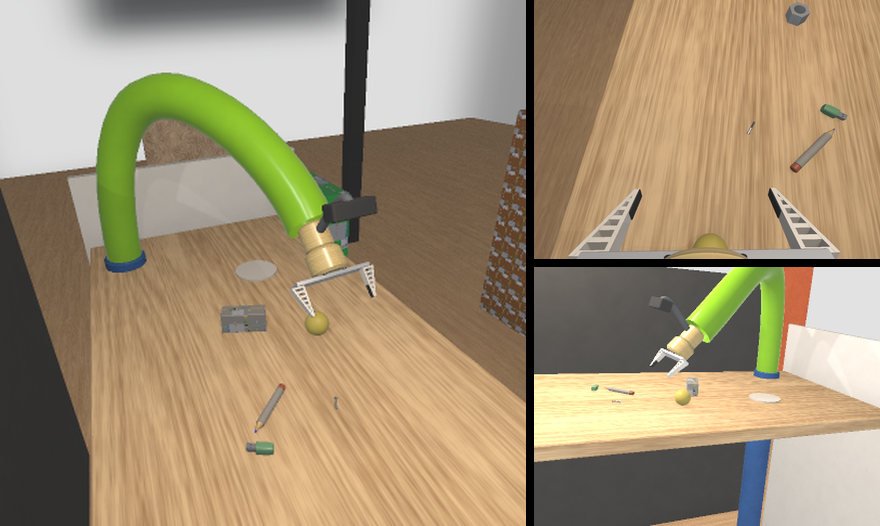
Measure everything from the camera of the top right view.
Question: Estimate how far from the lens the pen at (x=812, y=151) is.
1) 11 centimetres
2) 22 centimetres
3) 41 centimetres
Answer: 2

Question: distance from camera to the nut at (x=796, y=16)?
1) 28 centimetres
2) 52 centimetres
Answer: 1

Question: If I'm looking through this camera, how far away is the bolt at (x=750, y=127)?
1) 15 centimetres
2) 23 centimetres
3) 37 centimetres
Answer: 2

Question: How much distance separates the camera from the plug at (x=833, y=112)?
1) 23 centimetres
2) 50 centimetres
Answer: 1

